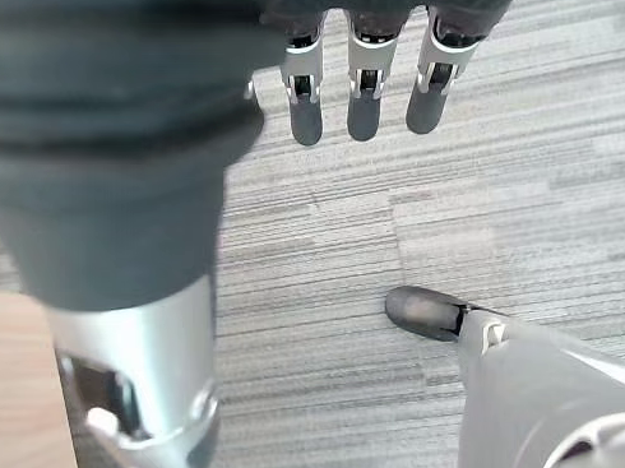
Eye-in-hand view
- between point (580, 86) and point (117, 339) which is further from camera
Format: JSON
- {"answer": "point (580, 86)"}
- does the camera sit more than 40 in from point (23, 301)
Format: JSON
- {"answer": false}
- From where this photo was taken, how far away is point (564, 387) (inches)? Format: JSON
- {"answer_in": 8}
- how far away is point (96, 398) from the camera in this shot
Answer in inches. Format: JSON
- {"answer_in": 3}
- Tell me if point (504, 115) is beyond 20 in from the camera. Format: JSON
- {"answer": true}
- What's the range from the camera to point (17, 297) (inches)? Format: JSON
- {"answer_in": 21}
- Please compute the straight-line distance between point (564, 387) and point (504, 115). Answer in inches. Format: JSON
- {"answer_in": 19}
